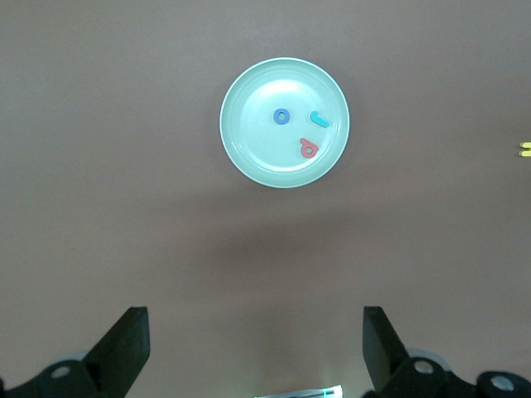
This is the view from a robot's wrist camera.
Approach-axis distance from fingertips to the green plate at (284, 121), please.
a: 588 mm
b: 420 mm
b
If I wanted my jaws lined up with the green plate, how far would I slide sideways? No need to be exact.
right by 16 mm
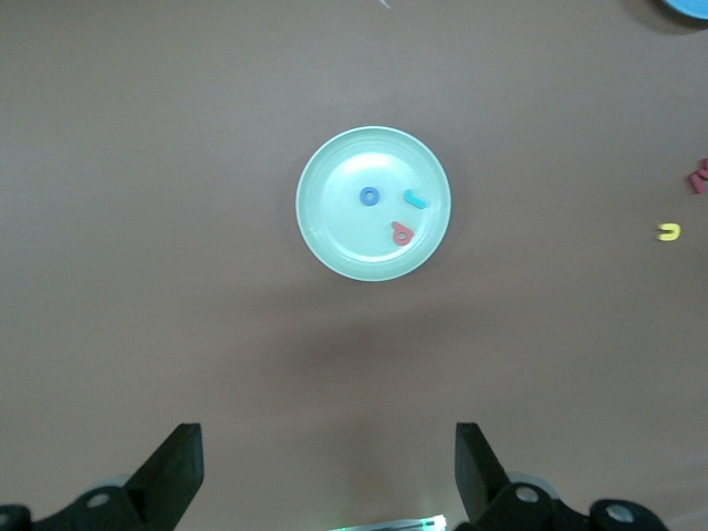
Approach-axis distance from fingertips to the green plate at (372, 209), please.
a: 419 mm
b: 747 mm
a
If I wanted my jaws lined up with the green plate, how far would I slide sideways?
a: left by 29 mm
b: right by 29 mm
b
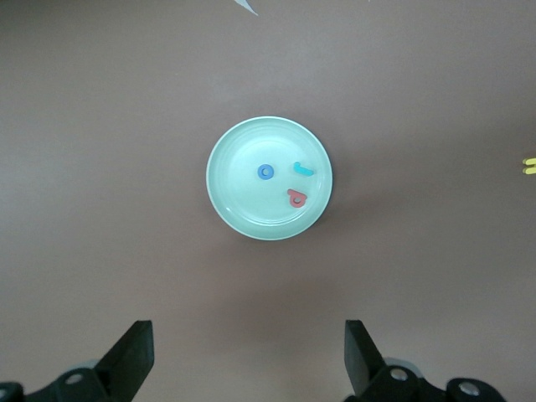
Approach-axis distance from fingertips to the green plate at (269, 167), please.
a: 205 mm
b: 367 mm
b
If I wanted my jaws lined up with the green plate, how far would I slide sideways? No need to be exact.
right by 7 mm
